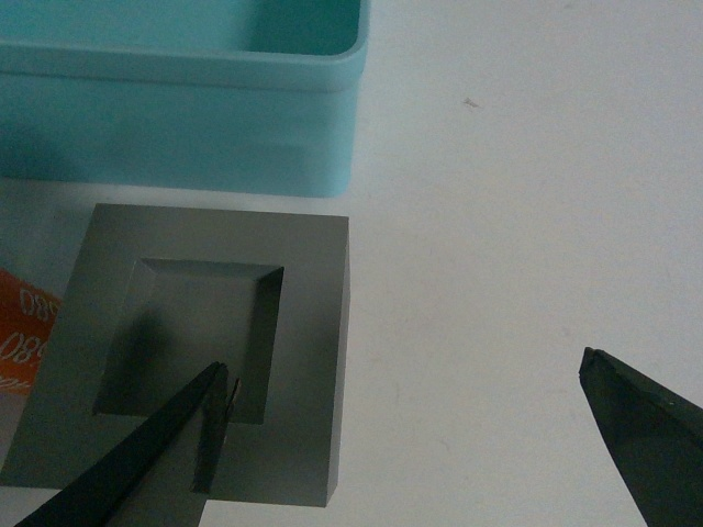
Operator: Which gripper side, left or right, should face the square-recess cube located at (x=179, y=290) for a sideways push, as the camera sees it?
A) left
B) right
Robot: A
Operator: Suppose the square-recess cube located at (x=179, y=290) stays put and the gripper edges left from the camera's view. Does the gap between them shrink?
A) yes
B) no
Robot: A
